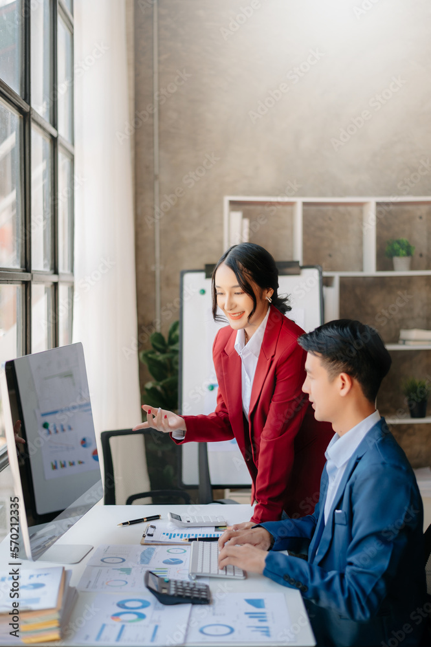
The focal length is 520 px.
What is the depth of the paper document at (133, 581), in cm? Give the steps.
Edge pixels: (80, 579), (188, 579)
Real span ≈ 25.3 cm
Apparent span = 188 − 80 = 108 px
Depth = focal length × real span / apparent span = 520 × 25.3 / 108 = 121.8 cm
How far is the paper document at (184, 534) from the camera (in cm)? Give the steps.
Edge pixels: (143, 532), (223, 532)
Real span ≈ 22.4 cm
Apparent span = 223 − 143 = 80 px
Depth = focal length × real span / apparent span = 520 × 22.4 / 80 = 145.6 cm
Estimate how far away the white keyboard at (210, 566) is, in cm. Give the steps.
Edge pixels: (188, 572), (246, 574)
Real span ≈ 13.8 cm
Apparent span = √((246 − 188)² + (574 − 572)²) = 58 px
Depth = focal length × real span / apparent span = 520 × 13.8 / 58 = 123.7 cm
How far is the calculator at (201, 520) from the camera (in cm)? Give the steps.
Edge pixels: (168, 519), (227, 522)
Real span ≈ 17.3 cm
Apparent span = √((227 − 168)² + (522 − 519)²) = 59 px
Depth = focal length × real span / apparent span = 520 × 17.3 / 59 = 152.5 cm
